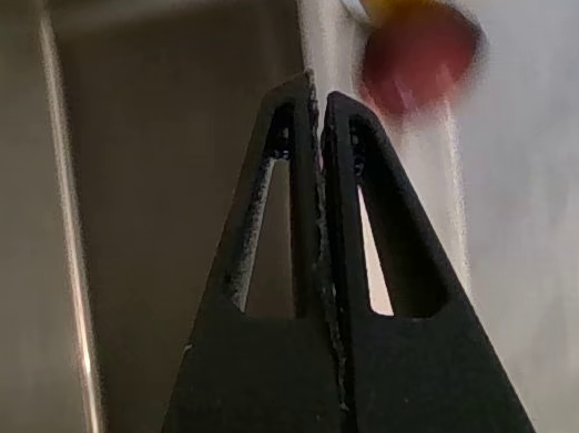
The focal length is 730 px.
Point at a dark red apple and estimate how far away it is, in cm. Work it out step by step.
Position in the image: (425, 45)
Opposite edges: (382, 22), (453, 93)
Apparent size = √((453 − 382)² + (93 − 22)²) = 100 px
Real size ≈ 6.7 cm
Depth = focal length × real size / apparent size = 730 × 6.7 / 100 = 48.9 cm
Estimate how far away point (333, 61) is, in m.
0.500
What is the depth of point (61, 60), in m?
0.572
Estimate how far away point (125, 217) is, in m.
0.559
